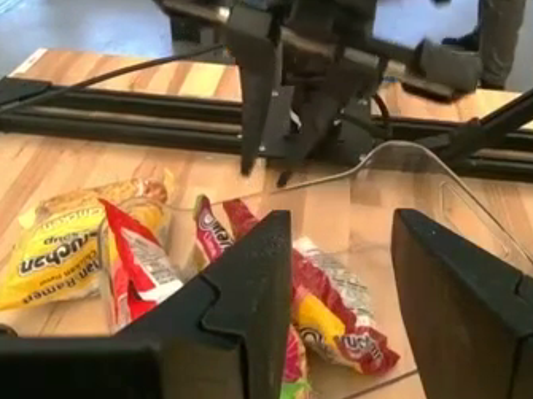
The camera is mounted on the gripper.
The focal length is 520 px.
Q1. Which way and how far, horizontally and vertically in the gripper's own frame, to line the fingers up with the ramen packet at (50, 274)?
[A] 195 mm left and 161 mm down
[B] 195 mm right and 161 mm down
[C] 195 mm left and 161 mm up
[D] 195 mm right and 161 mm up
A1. A

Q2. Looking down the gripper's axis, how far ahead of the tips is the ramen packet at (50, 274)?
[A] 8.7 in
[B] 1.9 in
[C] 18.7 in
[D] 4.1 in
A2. A

